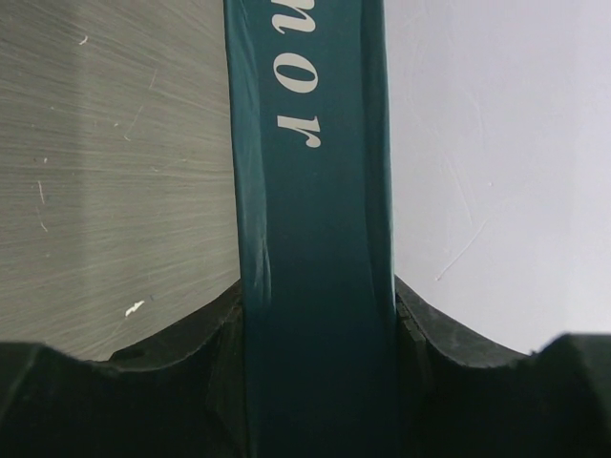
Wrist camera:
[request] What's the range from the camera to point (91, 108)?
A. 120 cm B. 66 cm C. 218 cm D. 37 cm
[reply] D. 37 cm
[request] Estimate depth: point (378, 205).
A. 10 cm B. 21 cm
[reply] A. 10 cm
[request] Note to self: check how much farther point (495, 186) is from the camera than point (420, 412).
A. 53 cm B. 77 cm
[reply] A. 53 cm
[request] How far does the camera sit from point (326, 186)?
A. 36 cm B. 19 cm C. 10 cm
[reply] C. 10 cm
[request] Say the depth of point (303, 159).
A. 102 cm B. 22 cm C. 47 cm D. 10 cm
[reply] D. 10 cm
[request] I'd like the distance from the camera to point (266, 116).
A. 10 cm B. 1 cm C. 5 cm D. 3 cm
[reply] A. 10 cm
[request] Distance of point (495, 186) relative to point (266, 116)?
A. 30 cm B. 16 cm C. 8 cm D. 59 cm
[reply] D. 59 cm
